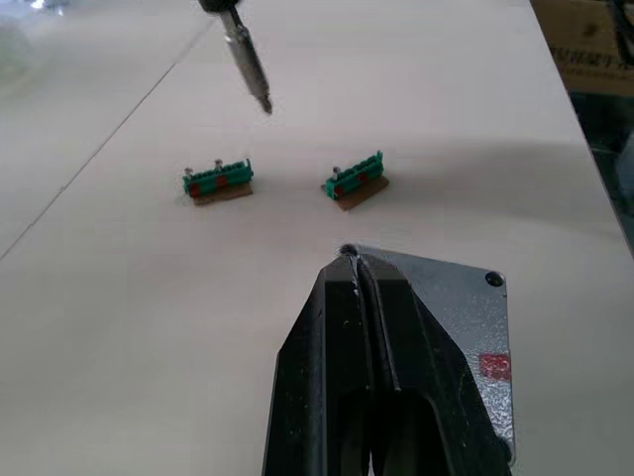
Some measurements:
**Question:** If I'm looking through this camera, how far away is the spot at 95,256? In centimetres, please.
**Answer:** 24.7

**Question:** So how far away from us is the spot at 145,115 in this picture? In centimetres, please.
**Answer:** 35.0

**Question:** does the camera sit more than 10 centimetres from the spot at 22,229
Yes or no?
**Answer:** yes

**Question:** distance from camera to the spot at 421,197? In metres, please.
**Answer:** 0.270

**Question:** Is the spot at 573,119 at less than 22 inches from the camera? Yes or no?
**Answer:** yes

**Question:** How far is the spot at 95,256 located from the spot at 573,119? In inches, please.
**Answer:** 15.1

